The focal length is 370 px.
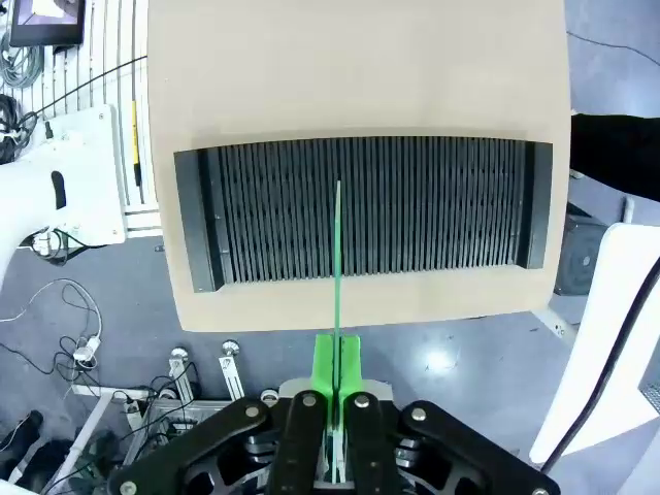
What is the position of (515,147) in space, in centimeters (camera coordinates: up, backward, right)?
(14.7, -43.8, 24.9)

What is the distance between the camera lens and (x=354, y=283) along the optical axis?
507 mm

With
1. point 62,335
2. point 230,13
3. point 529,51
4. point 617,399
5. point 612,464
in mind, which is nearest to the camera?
point 230,13

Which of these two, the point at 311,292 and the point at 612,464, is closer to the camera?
the point at 311,292

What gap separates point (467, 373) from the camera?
168.1cm

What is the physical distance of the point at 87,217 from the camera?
0.56 meters

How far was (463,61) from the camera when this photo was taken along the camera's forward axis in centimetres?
41.9

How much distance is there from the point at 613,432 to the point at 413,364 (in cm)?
99.3

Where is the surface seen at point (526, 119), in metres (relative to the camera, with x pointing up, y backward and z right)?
(0.196, -0.448, 0.280)

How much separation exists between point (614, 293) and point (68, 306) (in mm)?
1997

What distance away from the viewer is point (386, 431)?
0.10m

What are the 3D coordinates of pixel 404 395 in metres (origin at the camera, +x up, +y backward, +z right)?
(-0.674, -1.687, 0.366)

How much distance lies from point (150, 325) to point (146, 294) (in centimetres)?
14.9

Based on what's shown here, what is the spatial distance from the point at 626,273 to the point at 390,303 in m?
0.49

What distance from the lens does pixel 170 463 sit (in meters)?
0.08

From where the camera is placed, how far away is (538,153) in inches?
16.51

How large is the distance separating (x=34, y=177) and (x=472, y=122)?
598 mm

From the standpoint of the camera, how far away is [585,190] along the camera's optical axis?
141.5cm

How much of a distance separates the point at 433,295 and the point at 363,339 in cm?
109.2

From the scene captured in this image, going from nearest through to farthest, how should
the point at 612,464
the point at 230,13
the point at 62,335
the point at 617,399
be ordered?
the point at 230,13, the point at 617,399, the point at 62,335, the point at 612,464

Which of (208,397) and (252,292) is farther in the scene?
(208,397)

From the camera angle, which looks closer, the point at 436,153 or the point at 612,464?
the point at 436,153

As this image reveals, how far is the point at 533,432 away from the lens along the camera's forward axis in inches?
75.37
